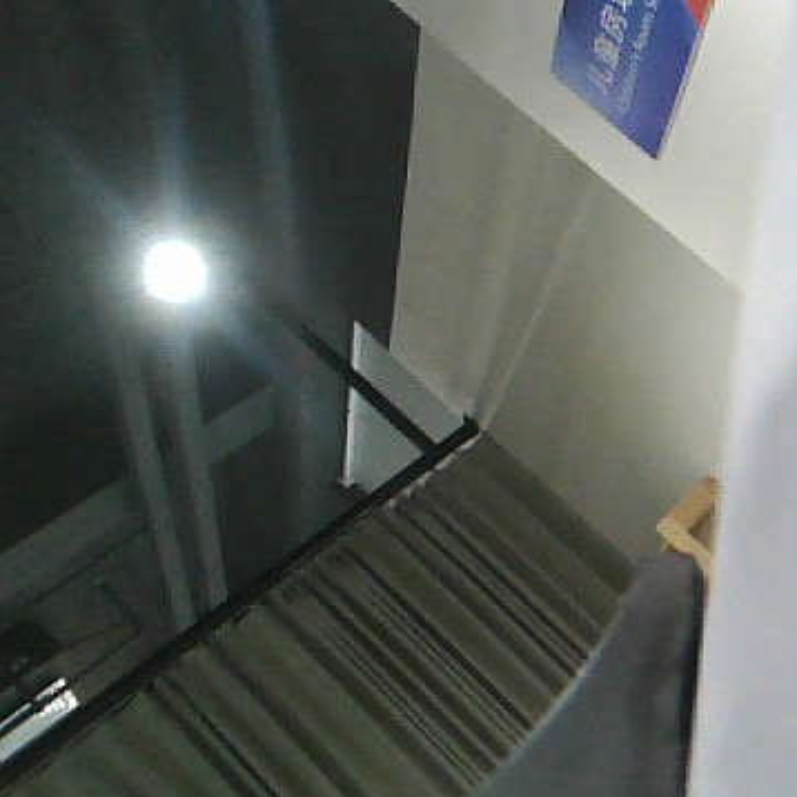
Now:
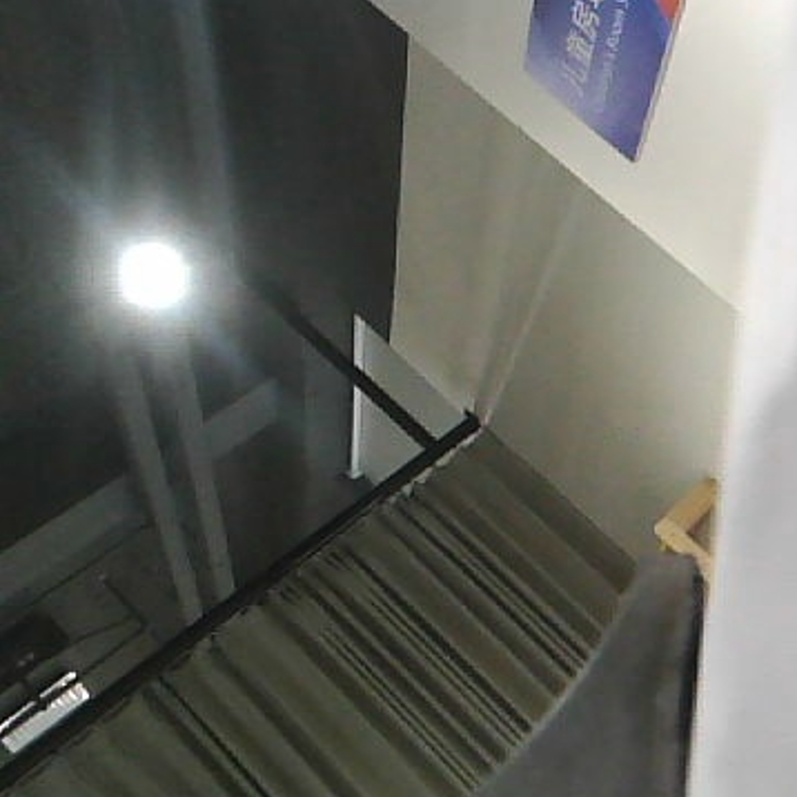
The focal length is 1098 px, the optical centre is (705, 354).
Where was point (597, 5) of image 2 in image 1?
[626, 9]
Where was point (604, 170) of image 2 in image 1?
[627, 168]
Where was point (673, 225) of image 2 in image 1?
[692, 221]
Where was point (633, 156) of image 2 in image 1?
[655, 154]
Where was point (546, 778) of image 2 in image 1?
on the gripper
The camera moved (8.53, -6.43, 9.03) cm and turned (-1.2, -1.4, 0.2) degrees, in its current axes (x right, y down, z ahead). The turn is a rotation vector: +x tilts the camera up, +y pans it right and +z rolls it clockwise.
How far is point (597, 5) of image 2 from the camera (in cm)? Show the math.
Same point in image 1: (626, 9)
Lens distortion: small
With the camera's turn undone = (626, 9) rotated by (1.2, 1.4, -0.2) degrees = (651, -16)
Shift in x = 651 − 597 = 54 px
Pixels from centre = 651 − 705 = -54 px
Depth = (focal length × move right − pixels from centre × move ahead) ÷ shift = (1098 × 8.53 − (-54) × 9.03) ÷ 54 = (9365.94 − (-487.62)) ÷ 54 = 9853.56 ÷ 54 = 182.5 cm
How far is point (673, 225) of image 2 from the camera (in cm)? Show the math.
Same point in image 1: (692, 221)
Lens distortion: small
With the camera's turn undone = (692, 221) rotated by (1.2, 1.4, -0.2) degrees = (718, 198)
Shift in x = 718 − 673 = 45 px
Pixels from centre = 718 − 705 = 13 px
Depth = (focal length × move right − pixels from centre × move ahead) ÷ shift = (1098 × 8.53 − 13 × 9.03) ÷ 45 = (9365.94 − 117.39) ÷ 45 = 9248.55 ÷ 45 = 205.5 cm
